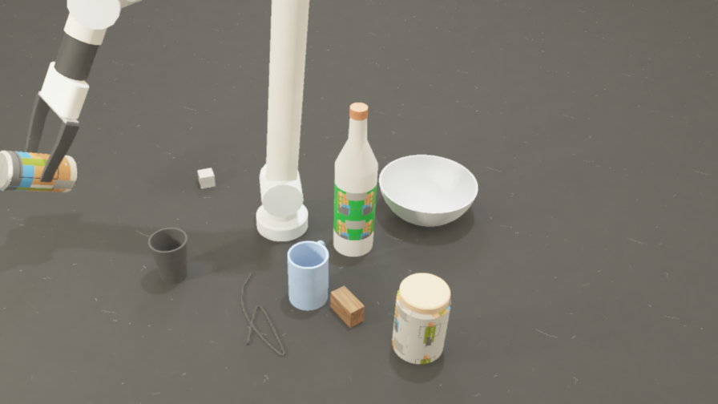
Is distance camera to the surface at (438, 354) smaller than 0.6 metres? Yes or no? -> No
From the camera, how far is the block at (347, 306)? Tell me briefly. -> About 1.108 metres.
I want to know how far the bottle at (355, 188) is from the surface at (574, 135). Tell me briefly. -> Around 0.734 metres.
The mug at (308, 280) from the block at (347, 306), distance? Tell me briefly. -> Close to 0.079 metres.
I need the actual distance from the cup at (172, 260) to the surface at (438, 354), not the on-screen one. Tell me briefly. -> Just about 0.477 metres.
